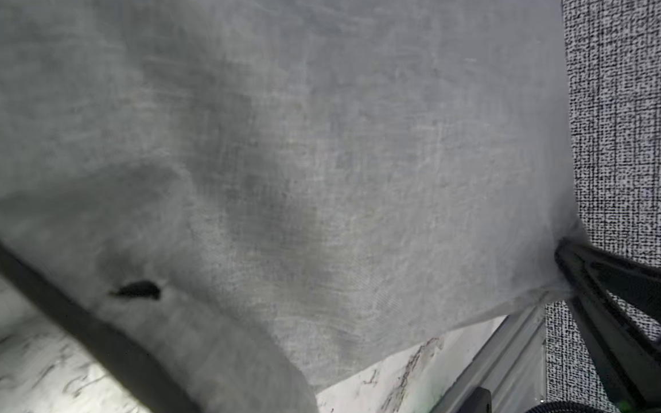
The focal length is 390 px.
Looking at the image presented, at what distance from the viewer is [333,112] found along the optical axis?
0.11 m

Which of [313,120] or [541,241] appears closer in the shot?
[313,120]

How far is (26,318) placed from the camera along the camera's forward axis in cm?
9.9

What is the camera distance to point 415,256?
0.17 metres

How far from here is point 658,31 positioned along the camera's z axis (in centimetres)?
46.3

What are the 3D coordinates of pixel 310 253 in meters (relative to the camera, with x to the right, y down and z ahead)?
(-0.007, 0.013, 0.115)

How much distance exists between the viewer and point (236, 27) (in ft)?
0.28

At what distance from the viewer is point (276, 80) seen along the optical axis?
0.304 feet

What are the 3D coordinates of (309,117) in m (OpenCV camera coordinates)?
(-0.006, -0.021, 0.102)

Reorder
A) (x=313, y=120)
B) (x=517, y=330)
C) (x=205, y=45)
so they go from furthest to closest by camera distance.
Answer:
(x=517, y=330), (x=313, y=120), (x=205, y=45)

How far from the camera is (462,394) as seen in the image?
1.185 ft

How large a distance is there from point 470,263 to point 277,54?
0.15 metres

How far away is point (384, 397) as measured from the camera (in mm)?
267

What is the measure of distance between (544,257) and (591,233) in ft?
1.17

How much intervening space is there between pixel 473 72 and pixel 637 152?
398 mm

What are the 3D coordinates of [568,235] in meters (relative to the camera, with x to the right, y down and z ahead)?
(0.113, 0.014, 0.219)

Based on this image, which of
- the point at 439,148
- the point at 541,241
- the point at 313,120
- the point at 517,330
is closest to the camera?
the point at 313,120

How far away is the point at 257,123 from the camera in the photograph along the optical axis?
91 mm

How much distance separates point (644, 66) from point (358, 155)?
47.5 cm

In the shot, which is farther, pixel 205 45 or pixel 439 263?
pixel 439 263

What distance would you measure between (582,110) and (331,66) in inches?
19.16

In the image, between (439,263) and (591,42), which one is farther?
(591,42)

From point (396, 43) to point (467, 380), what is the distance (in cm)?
32.7
